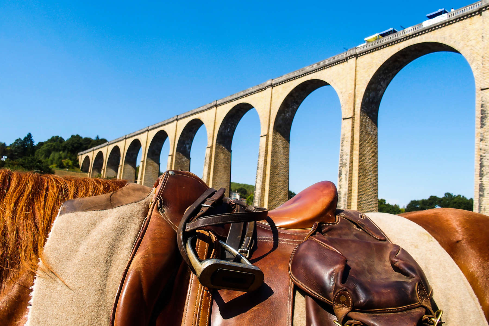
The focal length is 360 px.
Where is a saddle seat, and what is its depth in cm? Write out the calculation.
Location: (307, 207)
Edge pixels: (264, 223), (337, 193)
Apparent span = √((337 - 264)² + (223 - 193)²) = 79 px
True span ≈ 17.0 cm
Distance from the camera = focal length × true span / apparent span = 360 × 17.0 / 79 = 77.5 cm
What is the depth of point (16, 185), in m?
0.65
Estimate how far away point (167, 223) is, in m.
0.64
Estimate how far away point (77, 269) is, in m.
0.58
